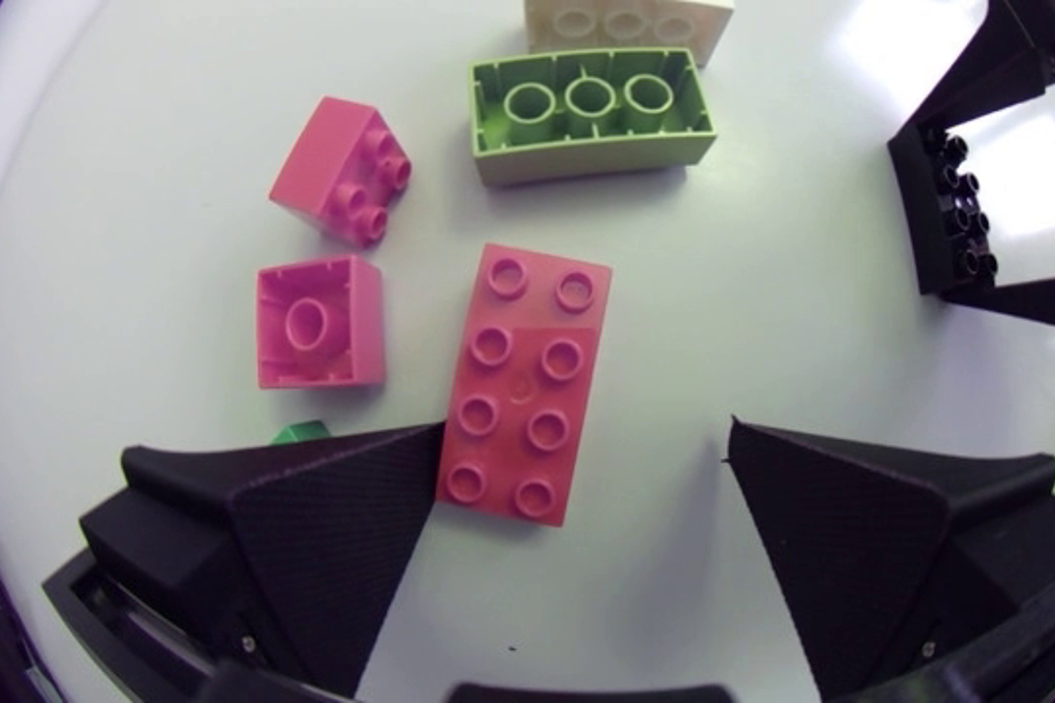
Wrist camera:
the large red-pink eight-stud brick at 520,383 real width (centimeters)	3.0
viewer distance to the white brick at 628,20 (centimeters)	11.2
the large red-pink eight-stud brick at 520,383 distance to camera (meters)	0.096
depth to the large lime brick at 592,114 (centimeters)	10.4
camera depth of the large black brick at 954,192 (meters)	0.113
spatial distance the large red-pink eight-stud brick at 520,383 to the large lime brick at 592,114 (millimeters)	68
